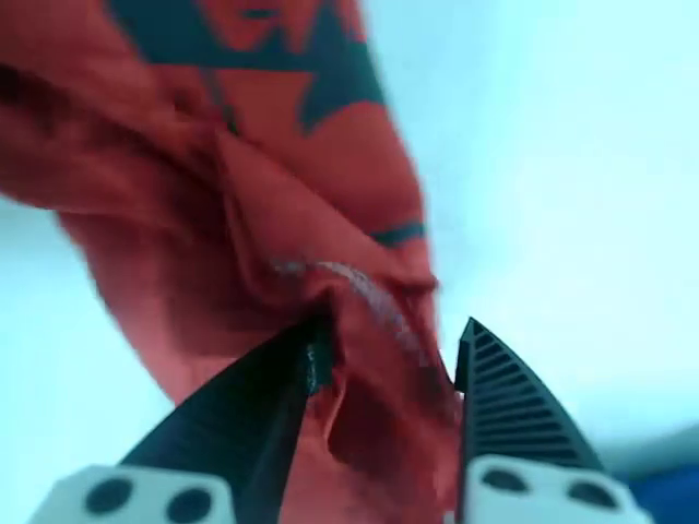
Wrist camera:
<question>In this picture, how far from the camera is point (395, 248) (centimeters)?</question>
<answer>14.0 cm</answer>
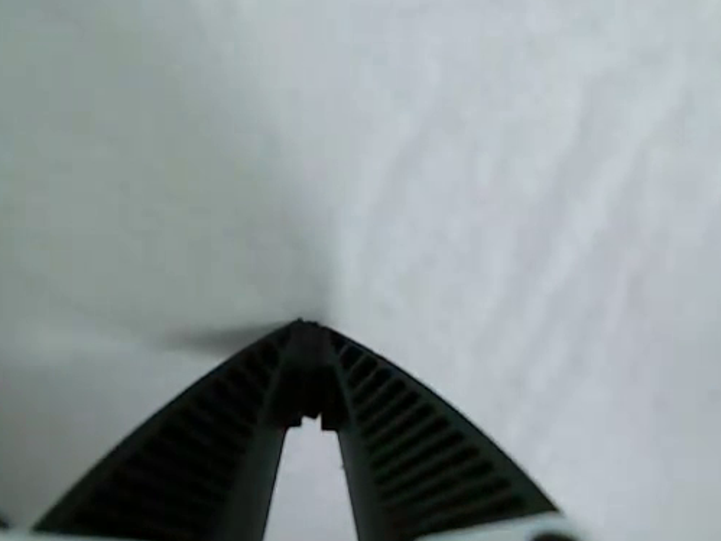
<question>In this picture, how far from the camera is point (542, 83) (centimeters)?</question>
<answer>9.8 cm</answer>
